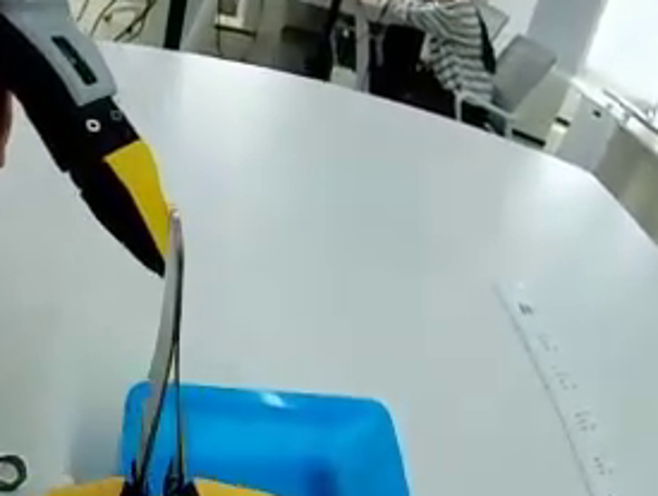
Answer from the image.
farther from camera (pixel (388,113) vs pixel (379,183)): Pixel (388,113).
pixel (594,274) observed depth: 61.1 cm.
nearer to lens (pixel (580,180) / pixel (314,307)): Pixel (314,307).
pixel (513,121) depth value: 214.8 cm.
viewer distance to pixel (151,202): 17.3 cm.
